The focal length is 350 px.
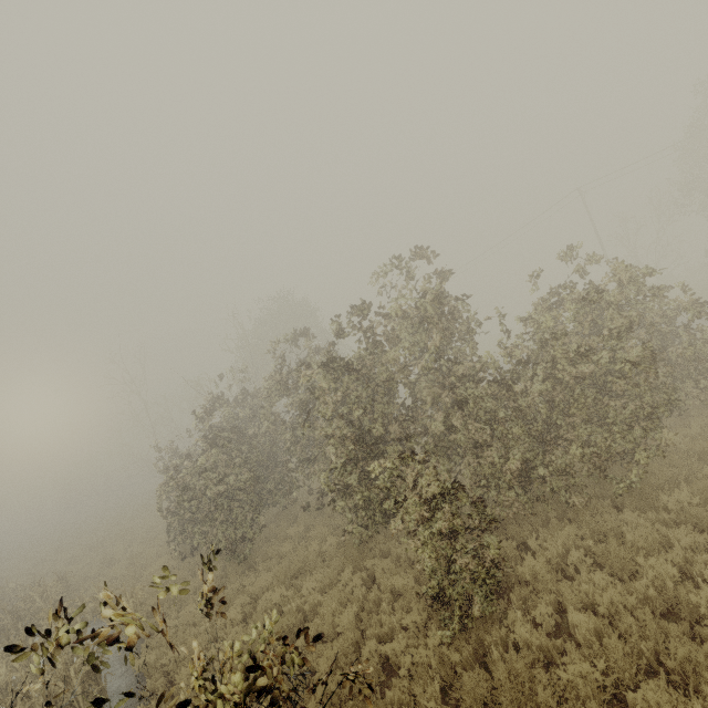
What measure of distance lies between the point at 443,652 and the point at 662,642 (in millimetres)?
3066

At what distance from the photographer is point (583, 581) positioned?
6.24 m

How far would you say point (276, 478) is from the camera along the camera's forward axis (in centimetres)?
1442

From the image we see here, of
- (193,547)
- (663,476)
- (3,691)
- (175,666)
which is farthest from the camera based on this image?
(193,547)

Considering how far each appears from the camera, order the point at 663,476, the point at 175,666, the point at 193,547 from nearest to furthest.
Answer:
the point at 663,476 < the point at 175,666 < the point at 193,547

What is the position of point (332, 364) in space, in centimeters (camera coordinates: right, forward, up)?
(-60, 978, -29)

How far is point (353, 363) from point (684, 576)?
24.2 ft

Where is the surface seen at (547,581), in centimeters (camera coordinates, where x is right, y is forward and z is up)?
(353, 647, -415)

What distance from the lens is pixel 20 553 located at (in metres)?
32.2

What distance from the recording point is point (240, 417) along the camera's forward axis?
1695 centimetres

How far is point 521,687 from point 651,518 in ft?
15.1

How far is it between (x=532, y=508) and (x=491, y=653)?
3.64 metres

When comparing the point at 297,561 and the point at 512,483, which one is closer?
the point at 512,483

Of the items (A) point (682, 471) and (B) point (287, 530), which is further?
(B) point (287, 530)

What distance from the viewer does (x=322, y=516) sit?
1410 cm

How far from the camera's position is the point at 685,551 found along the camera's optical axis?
6051 mm

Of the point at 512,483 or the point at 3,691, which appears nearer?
the point at 512,483

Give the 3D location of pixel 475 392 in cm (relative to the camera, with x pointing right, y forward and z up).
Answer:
(279, 816, -88)

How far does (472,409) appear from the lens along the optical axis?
856 centimetres

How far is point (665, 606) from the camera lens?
5.51m

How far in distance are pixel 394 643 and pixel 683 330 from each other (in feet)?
35.2
